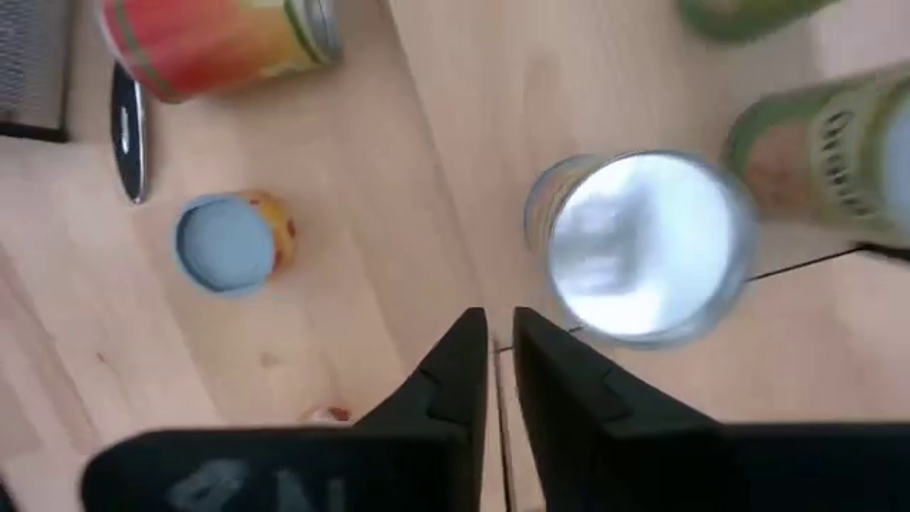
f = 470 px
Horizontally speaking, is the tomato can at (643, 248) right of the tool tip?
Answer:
Yes.
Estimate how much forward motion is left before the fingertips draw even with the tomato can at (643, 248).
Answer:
51 millimetres.
